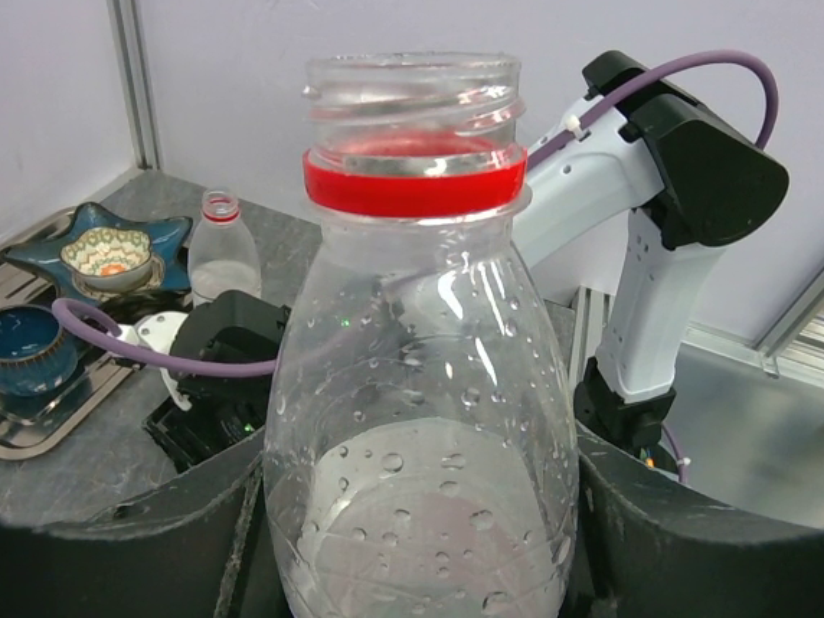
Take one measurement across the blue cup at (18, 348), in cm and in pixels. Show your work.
Physical size ≈ 9.2 cm
Edge pixels: (16, 306), (21, 395)
Size in the image = √((21 − 16)² + (395 − 306)²) = 89 px
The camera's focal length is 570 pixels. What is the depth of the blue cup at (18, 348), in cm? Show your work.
Depth = focal length × physical size ÷ size in the image = 570 × 9.2 ÷ 89 = 58.9 cm
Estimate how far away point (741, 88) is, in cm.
64.2
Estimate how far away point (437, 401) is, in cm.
7.9
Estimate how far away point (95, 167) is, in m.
0.83
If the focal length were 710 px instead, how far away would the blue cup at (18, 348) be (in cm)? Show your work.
Depth = focal length × physical size ÷ size in the image = 710 × 9.2 ÷ 89 = 73.4 cm
